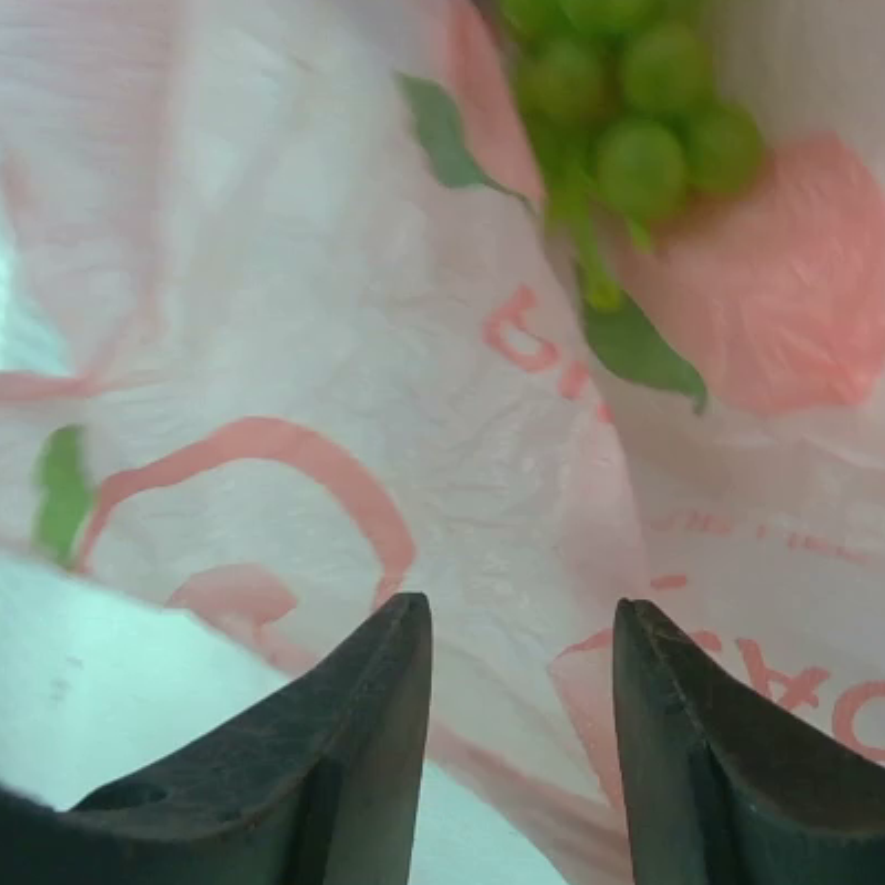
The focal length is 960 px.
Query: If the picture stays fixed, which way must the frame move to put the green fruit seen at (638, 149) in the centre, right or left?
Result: Right
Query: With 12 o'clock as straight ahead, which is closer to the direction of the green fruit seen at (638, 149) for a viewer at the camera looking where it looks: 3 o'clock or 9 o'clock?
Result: 3 o'clock
